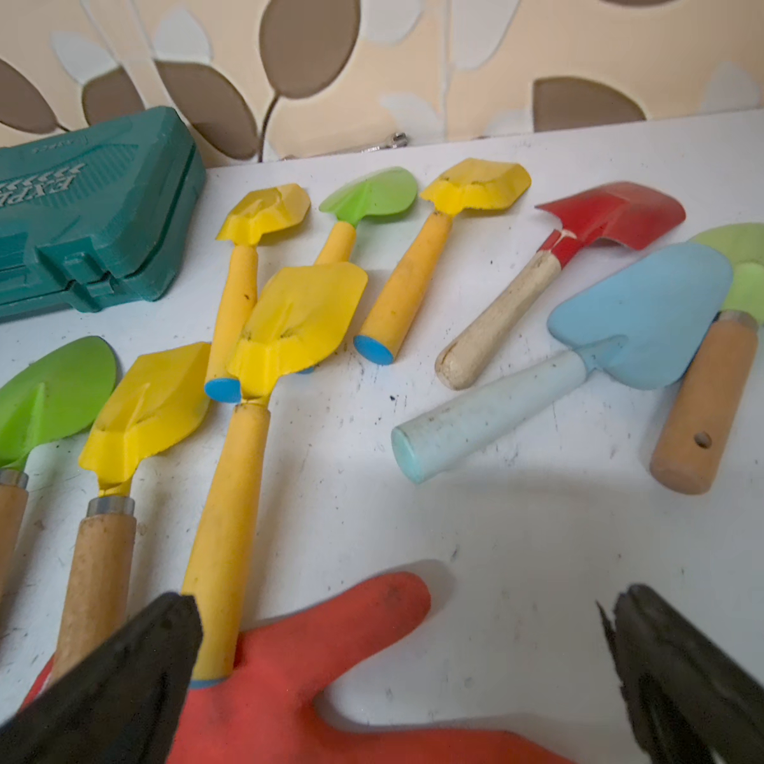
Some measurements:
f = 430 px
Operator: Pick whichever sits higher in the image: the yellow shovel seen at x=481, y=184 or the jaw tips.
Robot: The yellow shovel seen at x=481, y=184.
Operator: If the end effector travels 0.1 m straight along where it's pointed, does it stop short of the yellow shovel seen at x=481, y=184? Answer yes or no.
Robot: Yes.
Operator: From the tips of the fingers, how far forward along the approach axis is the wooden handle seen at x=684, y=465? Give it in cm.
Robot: 7.7 cm.
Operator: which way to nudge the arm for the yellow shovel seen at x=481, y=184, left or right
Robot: Right.
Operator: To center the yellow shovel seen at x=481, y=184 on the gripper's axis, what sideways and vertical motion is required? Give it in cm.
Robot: Right: 5.5 cm; up: 6.5 cm.
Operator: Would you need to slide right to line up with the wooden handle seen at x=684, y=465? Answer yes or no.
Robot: Yes.
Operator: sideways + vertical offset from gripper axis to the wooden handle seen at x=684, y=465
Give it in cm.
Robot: Right: 11.5 cm; down: 2.0 cm.
